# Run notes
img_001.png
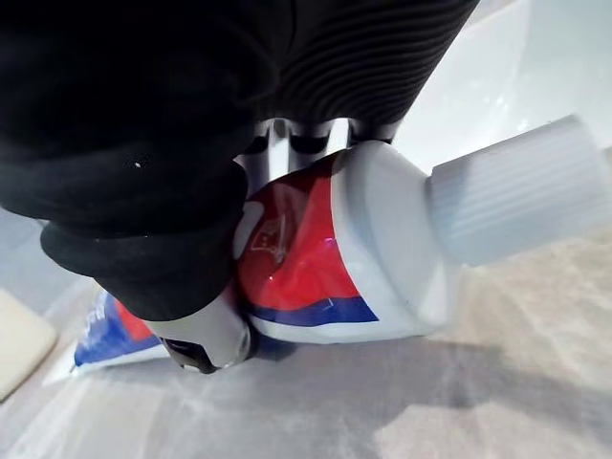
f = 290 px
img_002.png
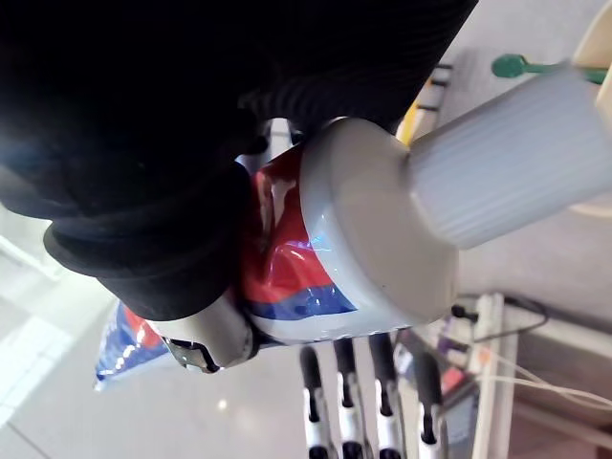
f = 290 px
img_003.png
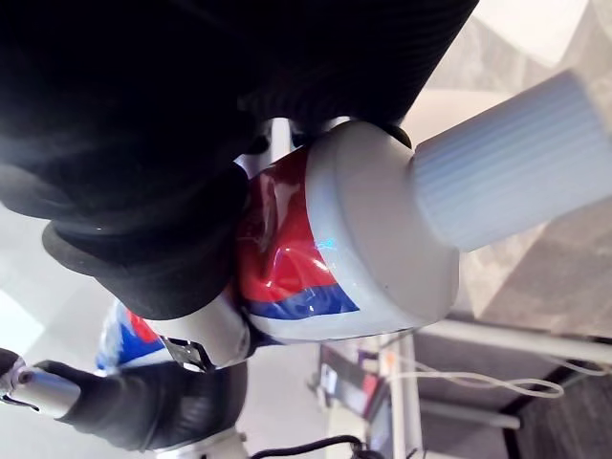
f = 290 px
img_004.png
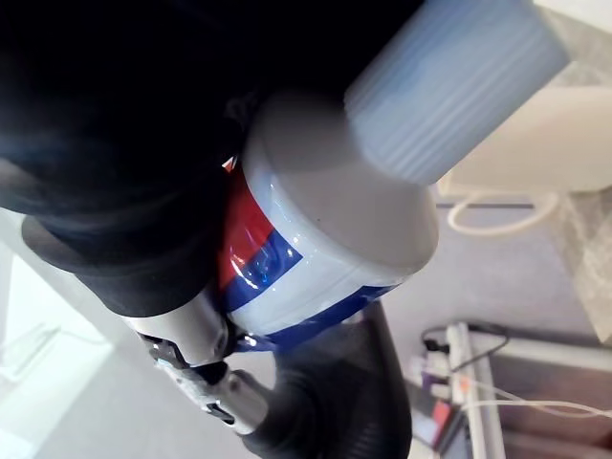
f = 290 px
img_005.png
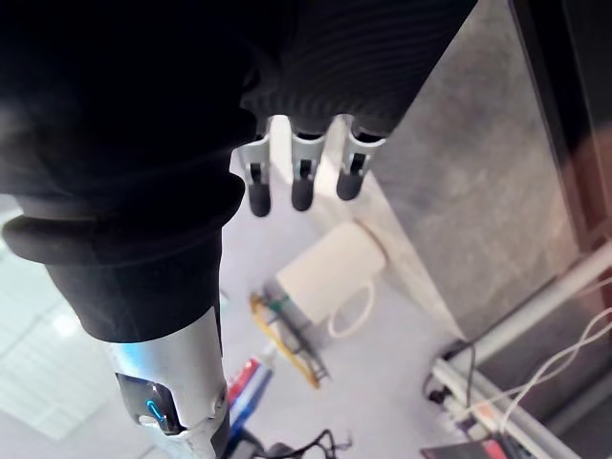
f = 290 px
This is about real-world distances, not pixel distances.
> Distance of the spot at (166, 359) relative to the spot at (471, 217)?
About 28 cm apart.
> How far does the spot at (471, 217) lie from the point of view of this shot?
Roughly 27 cm.
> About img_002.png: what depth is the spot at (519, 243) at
Roughly 70 cm from the viewpoint.
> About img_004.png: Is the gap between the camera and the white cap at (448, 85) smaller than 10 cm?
Yes
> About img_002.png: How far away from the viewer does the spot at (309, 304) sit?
I'd say 7 cm.
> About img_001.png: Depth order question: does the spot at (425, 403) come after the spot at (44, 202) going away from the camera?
Yes
